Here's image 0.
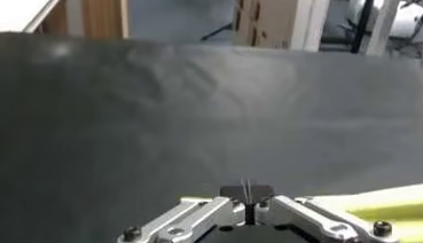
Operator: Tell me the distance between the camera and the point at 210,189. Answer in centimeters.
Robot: 33.9 centimeters
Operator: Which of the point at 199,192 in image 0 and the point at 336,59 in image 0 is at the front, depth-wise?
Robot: the point at 199,192 in image 0
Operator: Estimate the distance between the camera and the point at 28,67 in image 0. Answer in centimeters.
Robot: 47.6 centimeters
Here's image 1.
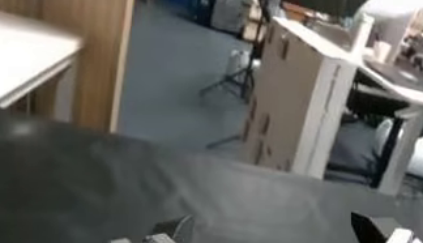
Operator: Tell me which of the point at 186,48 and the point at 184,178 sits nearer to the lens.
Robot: the point at 184,178
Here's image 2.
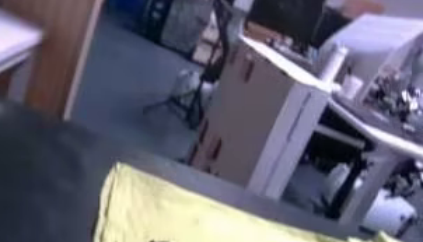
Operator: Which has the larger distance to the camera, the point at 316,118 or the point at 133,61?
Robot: the point at 133,61
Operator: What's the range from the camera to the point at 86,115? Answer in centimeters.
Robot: 291.6 centimeters
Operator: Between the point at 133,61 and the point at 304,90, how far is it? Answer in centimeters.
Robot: 372.3 centimeters
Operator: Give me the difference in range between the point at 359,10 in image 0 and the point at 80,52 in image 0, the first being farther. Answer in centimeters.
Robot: 228.0 centimeters
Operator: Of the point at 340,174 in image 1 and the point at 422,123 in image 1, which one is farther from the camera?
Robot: the point at 340,174 in image 1
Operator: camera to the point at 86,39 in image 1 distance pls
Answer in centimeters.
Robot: 116.4 centimeters
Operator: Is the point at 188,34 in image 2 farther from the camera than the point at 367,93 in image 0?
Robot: yes
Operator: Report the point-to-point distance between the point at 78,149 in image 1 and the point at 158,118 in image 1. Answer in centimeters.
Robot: 225.3 centimeters
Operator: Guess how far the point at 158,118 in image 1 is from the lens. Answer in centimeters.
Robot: 281.5 centimeters
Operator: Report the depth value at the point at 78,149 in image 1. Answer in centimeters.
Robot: 56.9 centimeters
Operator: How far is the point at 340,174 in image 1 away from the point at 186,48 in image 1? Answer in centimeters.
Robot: 261.1 centimeters
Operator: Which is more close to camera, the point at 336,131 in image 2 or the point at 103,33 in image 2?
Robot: the point at 336,131 in image 2
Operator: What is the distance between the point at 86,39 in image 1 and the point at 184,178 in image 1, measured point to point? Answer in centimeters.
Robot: 73.1 centimeters
